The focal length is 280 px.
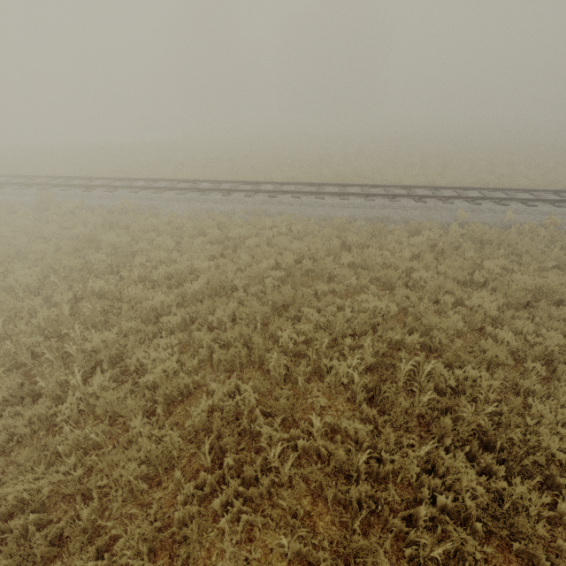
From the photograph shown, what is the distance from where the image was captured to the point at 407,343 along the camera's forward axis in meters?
5.96

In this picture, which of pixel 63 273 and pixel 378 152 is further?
pixel 378 152

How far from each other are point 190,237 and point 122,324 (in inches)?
208

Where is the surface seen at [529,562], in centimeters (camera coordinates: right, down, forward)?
(285, 324, 328)

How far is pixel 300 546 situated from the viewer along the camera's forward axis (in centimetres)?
321

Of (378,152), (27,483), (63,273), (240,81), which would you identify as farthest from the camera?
(240,81)

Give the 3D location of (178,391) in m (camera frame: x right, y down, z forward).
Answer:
(-1.86, 1.92, 5.01)

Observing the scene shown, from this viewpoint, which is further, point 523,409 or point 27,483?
point 523,409

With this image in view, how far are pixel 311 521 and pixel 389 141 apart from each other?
3275cm

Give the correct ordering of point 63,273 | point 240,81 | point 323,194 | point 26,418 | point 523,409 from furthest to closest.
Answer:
point 240,81
point 323,194
point 63,273
point 523,409
point 26,418

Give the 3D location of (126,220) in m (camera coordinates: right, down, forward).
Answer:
(-6.29, -2.50, 11.34)

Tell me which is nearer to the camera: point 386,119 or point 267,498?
point 267,498

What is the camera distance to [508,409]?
4.70m

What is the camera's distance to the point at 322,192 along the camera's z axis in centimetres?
1284

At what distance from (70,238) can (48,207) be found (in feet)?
12.4

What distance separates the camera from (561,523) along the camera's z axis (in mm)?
3564

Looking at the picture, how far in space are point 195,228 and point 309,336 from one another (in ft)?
24.2

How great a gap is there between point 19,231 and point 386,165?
20.4m

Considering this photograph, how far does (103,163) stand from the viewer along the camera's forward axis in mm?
22359

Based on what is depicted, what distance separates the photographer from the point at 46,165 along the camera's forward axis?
20000 mm

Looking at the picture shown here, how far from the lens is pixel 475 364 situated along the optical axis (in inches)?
197
